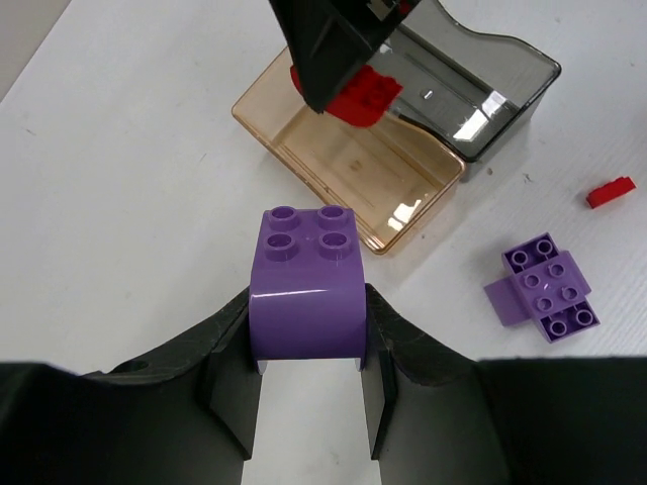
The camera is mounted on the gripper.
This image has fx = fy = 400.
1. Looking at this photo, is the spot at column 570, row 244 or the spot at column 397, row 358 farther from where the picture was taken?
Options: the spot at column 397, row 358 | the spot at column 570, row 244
the spot at column 570, row 244
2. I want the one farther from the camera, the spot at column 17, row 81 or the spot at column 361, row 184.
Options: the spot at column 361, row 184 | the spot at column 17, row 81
the spot at column 17, row 81
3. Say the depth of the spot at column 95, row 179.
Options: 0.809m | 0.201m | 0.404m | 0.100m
0.404m
